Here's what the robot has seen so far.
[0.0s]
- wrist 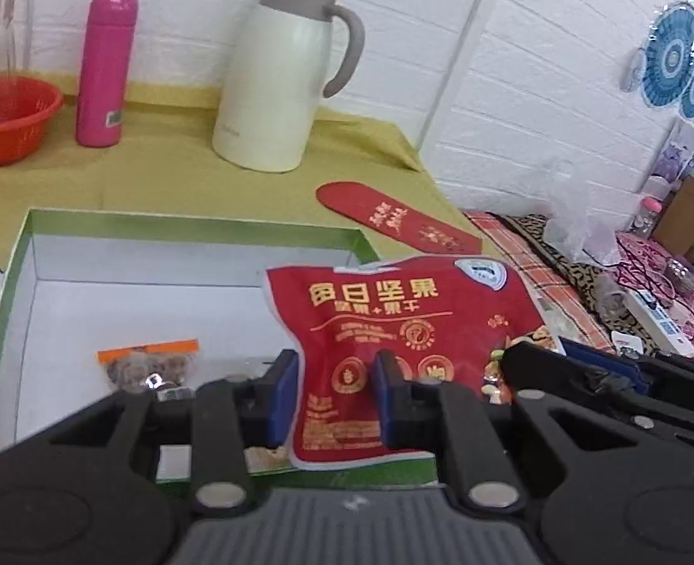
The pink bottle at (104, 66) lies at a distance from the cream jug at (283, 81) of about 21.9 centimetres.
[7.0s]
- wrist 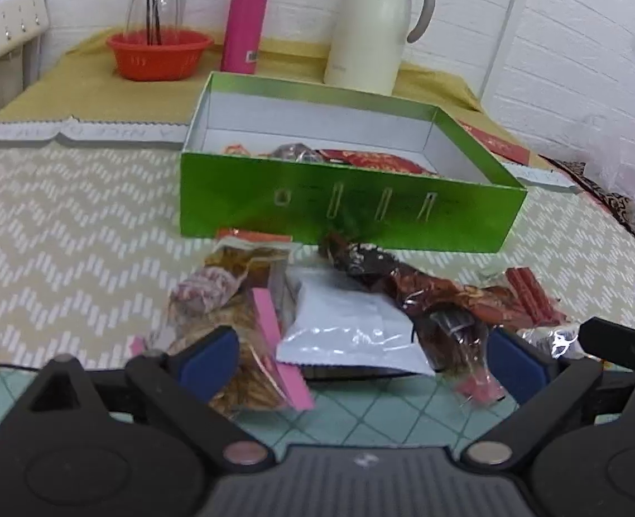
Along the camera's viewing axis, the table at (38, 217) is 27.5 centimetres out.
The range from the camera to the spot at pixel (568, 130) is 92.4 centimetres.
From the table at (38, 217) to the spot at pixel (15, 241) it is 3.4 centimetres.
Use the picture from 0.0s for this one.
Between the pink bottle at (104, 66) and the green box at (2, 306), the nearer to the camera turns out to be the green box.
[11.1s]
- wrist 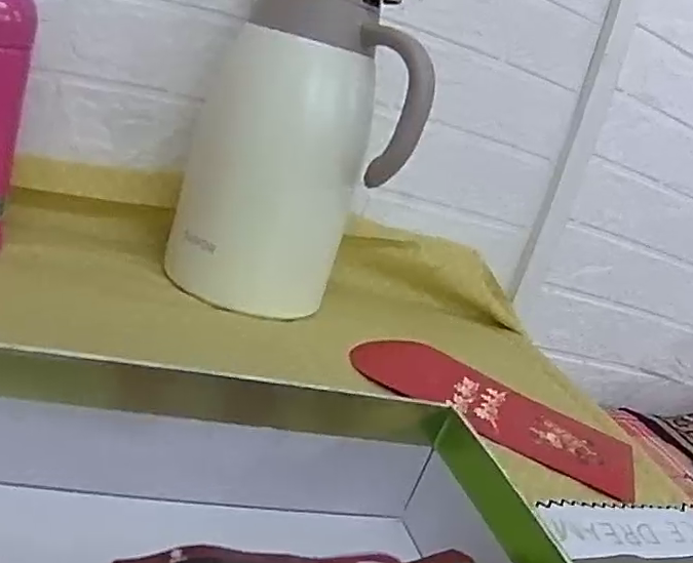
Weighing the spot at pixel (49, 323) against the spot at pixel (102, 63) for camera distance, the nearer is the spot at pixel (49, 323).
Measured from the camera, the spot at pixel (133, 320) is 49.1 centimetres away.
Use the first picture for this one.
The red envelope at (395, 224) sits 57.1 centimetres from the camera.
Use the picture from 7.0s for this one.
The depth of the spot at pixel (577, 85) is 84.1 centimetres.
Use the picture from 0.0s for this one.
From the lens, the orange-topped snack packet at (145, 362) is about 25.3 centimetres away.
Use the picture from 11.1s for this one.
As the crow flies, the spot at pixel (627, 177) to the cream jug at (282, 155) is 43.8 centimetres.
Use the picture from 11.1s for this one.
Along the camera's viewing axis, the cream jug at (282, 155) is 53.1 centimetres out.
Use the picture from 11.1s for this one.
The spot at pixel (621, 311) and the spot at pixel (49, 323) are 66.0 centimetres apart.
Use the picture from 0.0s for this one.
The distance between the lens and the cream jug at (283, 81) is 51.9 centimetres.
